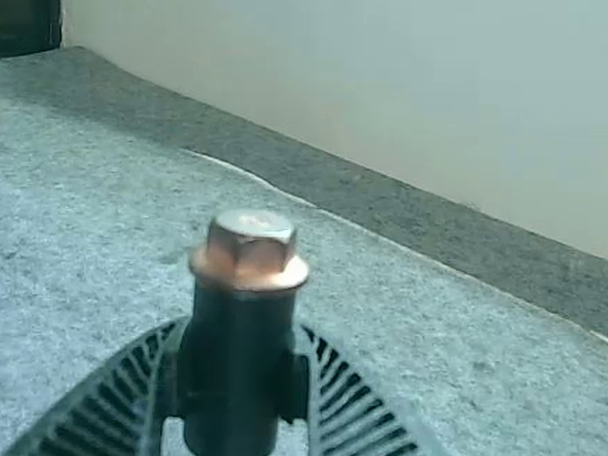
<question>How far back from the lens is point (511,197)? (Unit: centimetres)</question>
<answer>48.6 centimetres</answer>
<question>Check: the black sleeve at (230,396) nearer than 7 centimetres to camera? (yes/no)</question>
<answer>No</answer>
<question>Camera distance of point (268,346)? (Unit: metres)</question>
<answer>0.112 metres</answer>
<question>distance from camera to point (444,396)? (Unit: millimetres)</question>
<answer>315 millimetres</answer>
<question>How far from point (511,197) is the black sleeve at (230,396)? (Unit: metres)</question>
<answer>0.412 metres</answer>
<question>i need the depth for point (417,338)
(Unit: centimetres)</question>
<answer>35.2 centimetres</answer>
